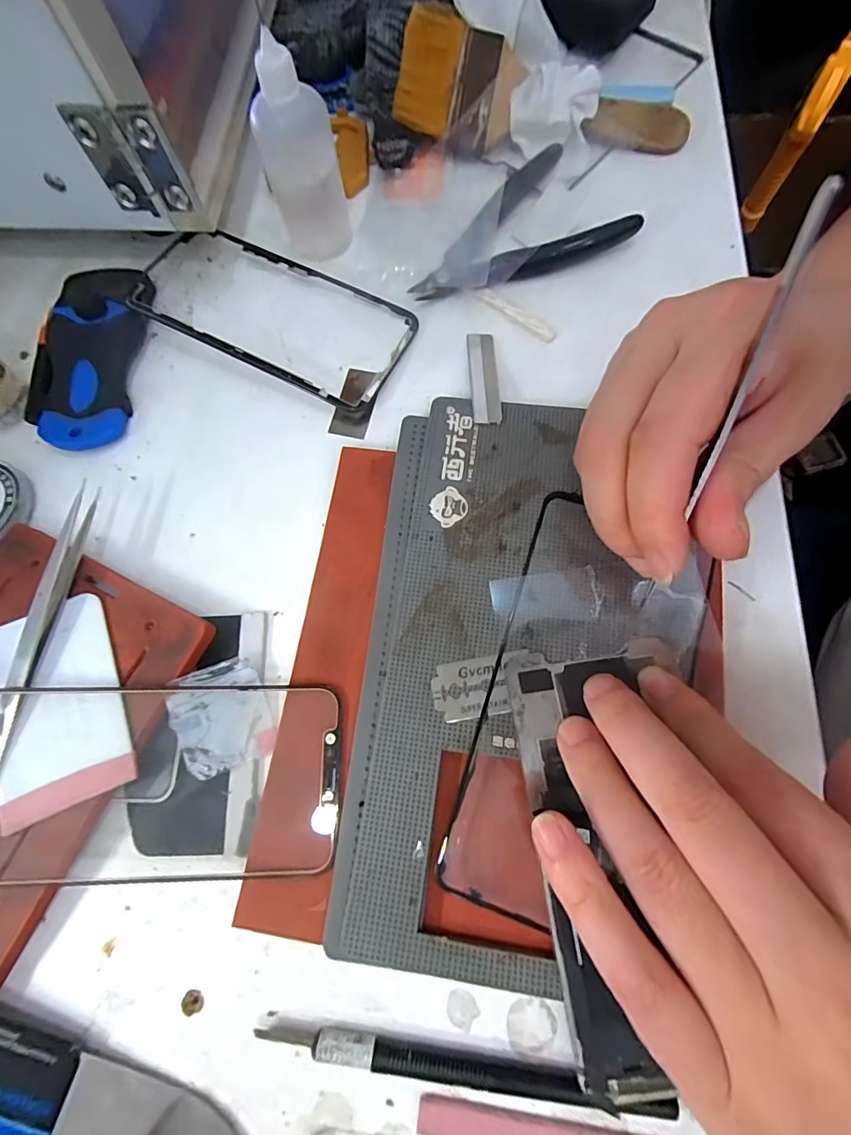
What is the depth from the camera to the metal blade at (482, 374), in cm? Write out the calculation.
Edge pixels: (478, 334), (489, 425)
Real size across the view ≈ 4.5 cm
Size in the image = √((489 - 478)² + (425 - 334)²) = 92 px
Focal length ≈ 470 px
Depth = focal length × real size / size in the image = 470 × 4.5 / 92 = 23.0 cm
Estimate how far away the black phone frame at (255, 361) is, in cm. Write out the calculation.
Edge pixels: (158, 257), (394, 370)
Real size across the view ≈ 13.5 cm
Size in the image = √((394 - 158)² + (370 - 257)²) = 262 px
Depth = focal length × real size / size in the image = 470 × 13.5 / 262 = 24.2 cm
